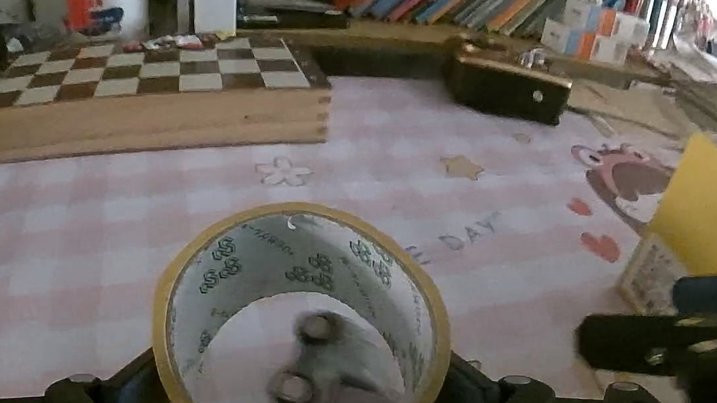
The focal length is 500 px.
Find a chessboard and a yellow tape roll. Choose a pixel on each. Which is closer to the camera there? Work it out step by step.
Chessboard: pixel (101, 96), depth ≈ 32.4 cm
Yellow tape roll: pixel (263, 252), depth ≈ 15.8 cm
Depths: 15.8 < 32.4
Closer: yellow tape roll
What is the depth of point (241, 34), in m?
0.446
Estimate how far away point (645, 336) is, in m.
0.116
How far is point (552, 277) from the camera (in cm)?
28.2
